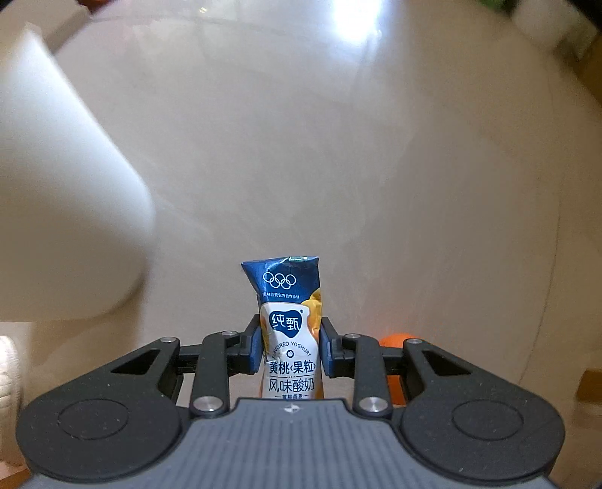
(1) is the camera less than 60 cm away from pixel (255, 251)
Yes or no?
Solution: Yes.
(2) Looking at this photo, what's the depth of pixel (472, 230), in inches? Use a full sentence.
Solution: Relative to the camera, pixel (472, 230) sits at a depth of 12.9 in.
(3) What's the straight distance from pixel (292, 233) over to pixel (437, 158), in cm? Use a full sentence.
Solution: Measured point to point, pixel (292, 233) and pixel (437, 158) are 23.7 cm apart.
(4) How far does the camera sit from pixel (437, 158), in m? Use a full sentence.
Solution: Relative to the camera, pixel (437, 158) sits at a depth of 0.347 m.
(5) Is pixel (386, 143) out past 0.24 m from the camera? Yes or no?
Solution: Yes.
